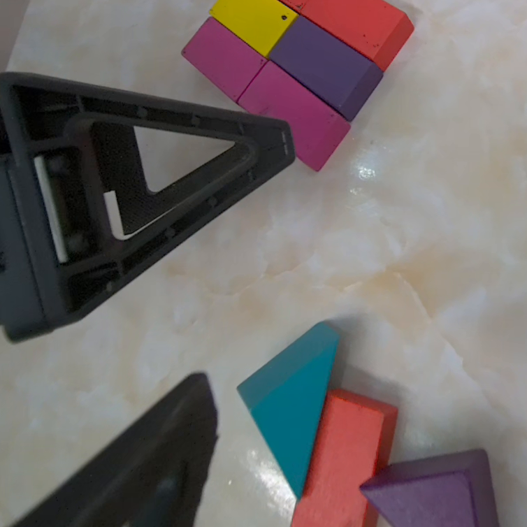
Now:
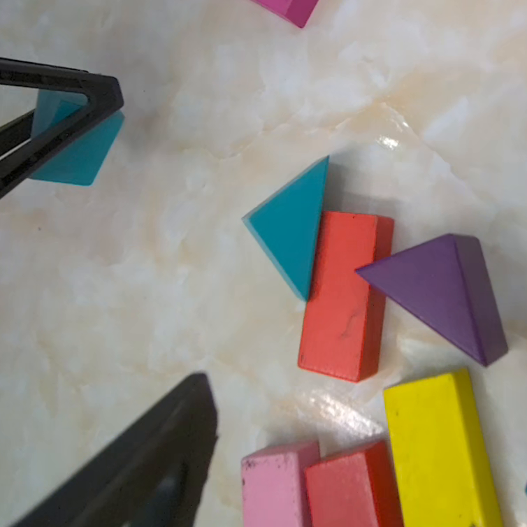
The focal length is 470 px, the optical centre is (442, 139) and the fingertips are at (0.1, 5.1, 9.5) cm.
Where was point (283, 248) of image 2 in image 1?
[279, 428]
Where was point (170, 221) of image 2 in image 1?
[150, 354]
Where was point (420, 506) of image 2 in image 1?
out of view
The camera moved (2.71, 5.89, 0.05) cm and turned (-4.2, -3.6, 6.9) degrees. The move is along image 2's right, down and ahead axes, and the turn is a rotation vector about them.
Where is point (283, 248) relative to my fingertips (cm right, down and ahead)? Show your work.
Same point in image 1: (279, 428)
Lens distortion: small
With the camera's turn undone = (279, 428) rotated by (4.2, 3.6, -6.9) degrees = (349, 393)
Disparity in y = 393 - 248 = 145 px
Pixels from centre = 393 - 139 = 254 px
Depth = (focal length · move down - pixels from centre · move ahead) / disparity = (470 · 5.89 - 254 · 0.05) / 145 = (2768.3 - 12.7) / 145 = 2755.6 / 145 = 19.0 cm
Right of the camera ≈ -6.4 cm
Down from the camera ≈ 4.1 cm
Offset = (right, down, depth) - fingertips = (-6.4, 4.1, 19.0) - (0.1, 5.1, 9.5) = (-6.5, -1.0, 9.5) cm
Would the fingertips close on that exact spot? no
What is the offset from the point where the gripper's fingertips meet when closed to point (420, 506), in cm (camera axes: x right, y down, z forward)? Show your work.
Same point in image 1: out of view, so can't triangulate
Depth by eye ≈ 15.7 cm
Right of the camera ≈ -0.7 cm
Down from the camera ≈ 11.5 cm
Offset = (right, down, depth) - fingertips = (-0.7, 11.5, 15.7) - (0.1, 5.1, 9.5) = (-0.8, 6.4, 6.2) cm
Would the fingertips close on that exact spot? no
